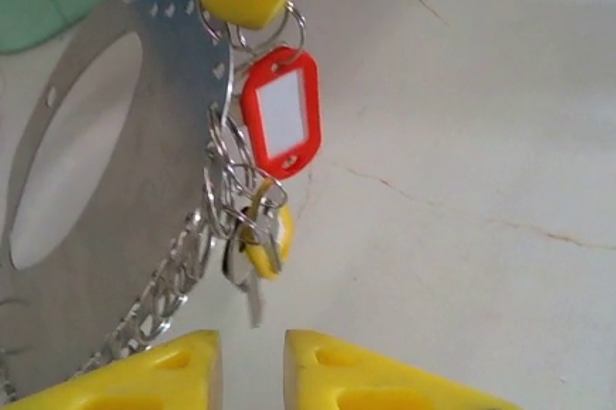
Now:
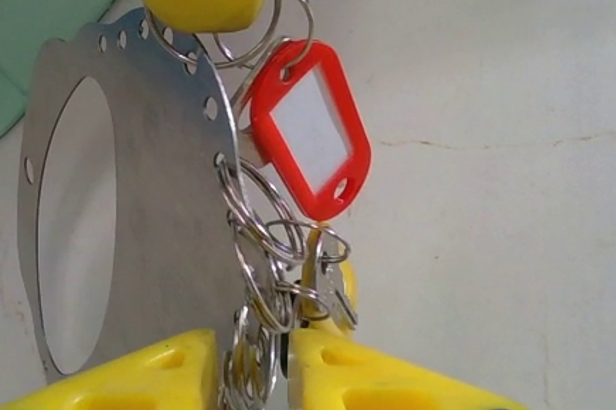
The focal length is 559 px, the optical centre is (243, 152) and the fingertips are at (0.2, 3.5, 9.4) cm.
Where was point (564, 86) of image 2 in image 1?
[516, 176]
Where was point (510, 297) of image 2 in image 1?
[400, 331]
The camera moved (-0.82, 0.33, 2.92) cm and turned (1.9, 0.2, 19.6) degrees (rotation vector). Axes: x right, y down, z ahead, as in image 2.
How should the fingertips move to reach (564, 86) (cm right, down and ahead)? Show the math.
Match in image 1: (516, 176)
Lens distortion: small
Without the rotation = (516, 176) rotated by (-1.9, -0.2, -19.6) degrees = (509, 102)
Disparity in x = 509 - 564 = -55 px
Pixels from centre = 509 - 243 = 266 px
Depth = (focal length * move right - pixels from centre * move ahead) / disparity = (559 * (-0.82) - 266 * 2.92) / (-55) = (-458.38 - 776.72) / (-55) = -1235.1 / (-55) = 22.5 cm
Right of the camera ≈ 13.1 cm
Down from the camera ≈ -2.7 cm
Offset = (right, down, depth) - fingertips = (13.1, -2.7, 22.5) - (0.2, 3.5, 9.4) = (12.9, -6.2, 13.1) cm
Would closing now pinch that exact spot? no
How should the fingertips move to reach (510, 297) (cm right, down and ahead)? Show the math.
Match in image 1: (400, 331)
Lens distortion: small
Without the rotation = (400, 331) rotated by (-1.9, -0.2, -19.6) degrees = (454, 288)
Disparity in x = 454 - 510 = -56 px
Pixels from centre = 454 - 243 = 211 px
Depth = (focal length * move right - pixels from centre * move ahead) / disparity = (559 * (-0.82) - 211 * 2.92) / (-56) = (-458.38 - 616.12) / (-56) = -1074.5 / (-56) = 19.2 cm
Right of the camera = (x - centre x) * depth / focal length = (510 - 243) * 19.2 / 559 = 9.2 cm
Down from the camera = (y - centre y) * depth / focal length = (297 - 152) * 19.2 / 559 = 5.0 cm
Offset = (right, down, depth) - fingertips = (9.2, 5.0, 19.2) - (0.2, 3.5, 9.4) = (9.0, 1.5, 9.8) cm
Would closing now pinch that exact spot? no
